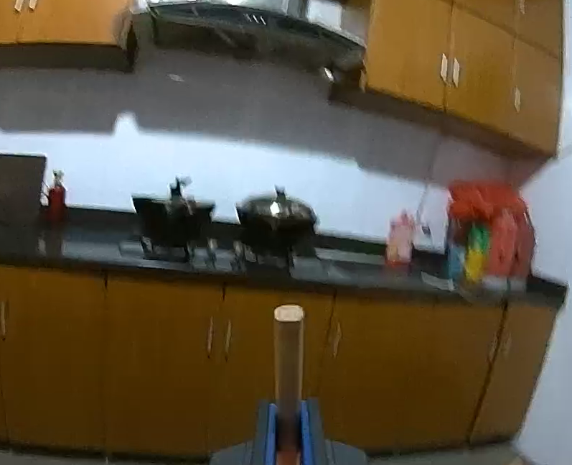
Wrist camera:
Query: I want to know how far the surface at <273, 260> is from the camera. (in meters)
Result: Close to 1.63 metres.
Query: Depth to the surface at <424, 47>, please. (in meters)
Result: About 1.72 metres from the camera.
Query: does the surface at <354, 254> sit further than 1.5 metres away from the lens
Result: yes
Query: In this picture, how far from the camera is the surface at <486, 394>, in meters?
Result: 1.77 metres, roughly.
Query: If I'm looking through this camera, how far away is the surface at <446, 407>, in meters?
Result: It's about 1.72 metres away.
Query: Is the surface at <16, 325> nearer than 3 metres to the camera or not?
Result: yes
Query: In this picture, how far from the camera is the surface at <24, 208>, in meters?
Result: Estimated at 1.68 metres.
